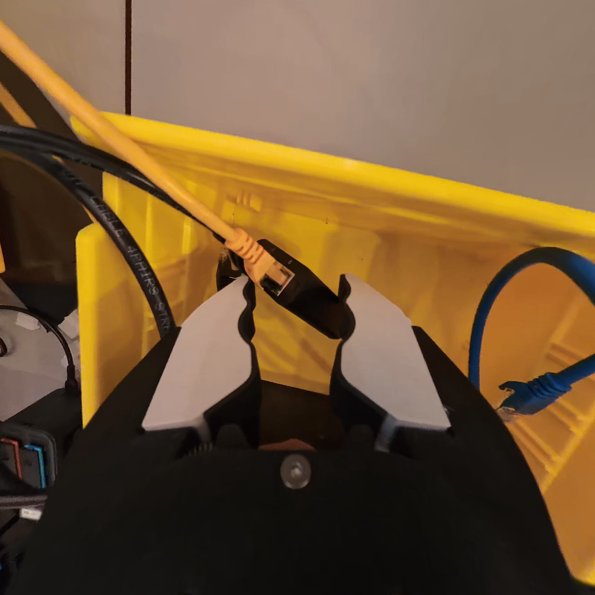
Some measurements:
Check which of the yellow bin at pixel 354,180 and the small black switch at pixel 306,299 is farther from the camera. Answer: small black switch
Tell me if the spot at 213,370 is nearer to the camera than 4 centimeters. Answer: no
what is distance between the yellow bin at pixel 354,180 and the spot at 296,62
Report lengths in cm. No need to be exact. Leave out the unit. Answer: 13
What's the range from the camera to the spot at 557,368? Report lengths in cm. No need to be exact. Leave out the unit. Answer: 13
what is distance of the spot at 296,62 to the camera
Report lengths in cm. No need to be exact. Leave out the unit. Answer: 15
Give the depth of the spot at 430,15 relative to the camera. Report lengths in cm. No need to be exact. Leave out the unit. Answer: 14
